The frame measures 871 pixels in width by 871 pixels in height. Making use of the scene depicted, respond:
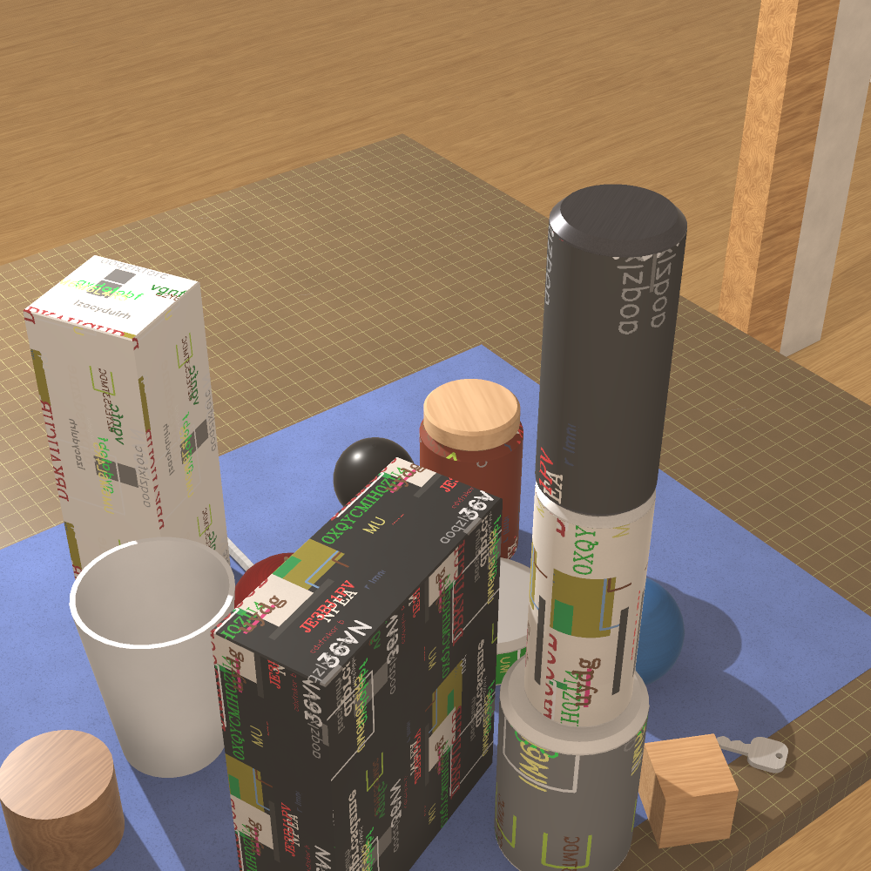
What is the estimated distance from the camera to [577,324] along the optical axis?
0.570 m

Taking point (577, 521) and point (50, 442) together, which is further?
point (50, 442)

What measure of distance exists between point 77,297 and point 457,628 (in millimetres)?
289

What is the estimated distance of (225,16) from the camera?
416.1 centimetres

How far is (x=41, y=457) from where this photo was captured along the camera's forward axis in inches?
41.64

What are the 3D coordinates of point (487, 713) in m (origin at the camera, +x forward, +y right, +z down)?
(0.798, 0.028, 0.151)

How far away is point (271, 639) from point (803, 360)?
2.282 meters

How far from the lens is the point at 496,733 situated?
0.850m

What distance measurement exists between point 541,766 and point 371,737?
9.2cm

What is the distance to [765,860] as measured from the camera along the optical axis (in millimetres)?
1867

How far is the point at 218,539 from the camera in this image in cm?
93.8

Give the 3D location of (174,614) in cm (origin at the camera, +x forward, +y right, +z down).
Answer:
(83.7, -14.8, 10.2)

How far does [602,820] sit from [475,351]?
0.508 metres

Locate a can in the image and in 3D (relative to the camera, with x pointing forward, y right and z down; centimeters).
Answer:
(584, 611), at (65.8, 6.7, 7.8)

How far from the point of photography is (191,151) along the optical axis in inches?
136.69

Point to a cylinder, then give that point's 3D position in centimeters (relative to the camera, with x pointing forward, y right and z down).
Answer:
(62,801), at (75.1, -19.0, 18.7)

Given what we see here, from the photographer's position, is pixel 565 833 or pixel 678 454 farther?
pixel 678 454

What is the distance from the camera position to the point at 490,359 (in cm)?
116.0

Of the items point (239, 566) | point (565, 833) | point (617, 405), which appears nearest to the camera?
point (617, 405)
